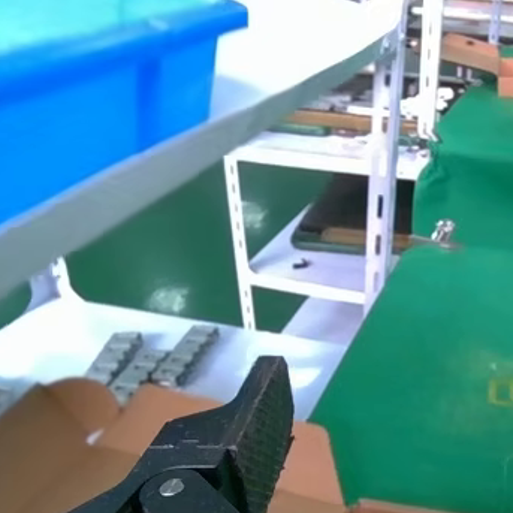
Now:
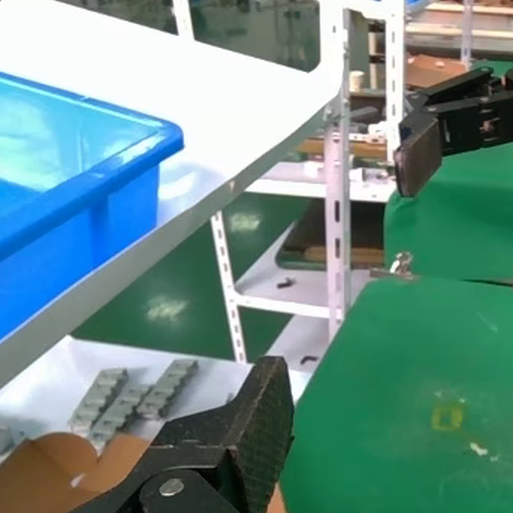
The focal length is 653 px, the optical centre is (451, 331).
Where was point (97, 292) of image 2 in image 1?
[141, 186]
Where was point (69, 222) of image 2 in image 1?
[115, 80]
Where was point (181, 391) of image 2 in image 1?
[201, 358]
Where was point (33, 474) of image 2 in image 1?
[44, 425]
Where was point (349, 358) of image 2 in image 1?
[391, 325]
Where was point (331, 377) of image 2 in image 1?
[372, 345]
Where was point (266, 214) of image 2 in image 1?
[279, 199]
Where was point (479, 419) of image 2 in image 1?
out of view
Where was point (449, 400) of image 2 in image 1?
[506, 372]
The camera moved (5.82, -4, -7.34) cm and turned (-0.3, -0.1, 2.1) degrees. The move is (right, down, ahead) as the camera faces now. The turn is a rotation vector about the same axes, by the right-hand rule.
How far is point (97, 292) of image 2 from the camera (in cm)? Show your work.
In image 1: (141, 186)
Lens distortion: small
Without the rotation = (141, 186) rotated by (0.3, 0.1, -2.1) degrees = (137, 194)
Shift in y = 194 - 292 = -98 px
Pixels from centre = 194 - 331 = -137 px
Depth = (focal length * move down - pixels from centre * move ahead) / shift = (653 * (-4) - (-137) * (-7.34)) / (-98) = (-2612 - 1005.58) / (-98) = -3617.58 / (-98) = 36.9 cm
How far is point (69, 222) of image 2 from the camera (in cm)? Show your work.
In image 1: (115, 80)
Lens distortion: small
Without the rotation = (115, 80) rotated by (0.3, 0.1, -2.1) degrees = (107, 89)
Shift in y = 89 - 222 = -133 px
Pixels from centre = 89 - 331 = -242 px
Depth = (focal length * move down - pixels from centre * move ahead) / shift = (653 * (-4) - (-242) * (-7.34)) / (-133) = (-2612 - 1776.28) / (-133) = -4388.28 / (-133) = 33.0 cm
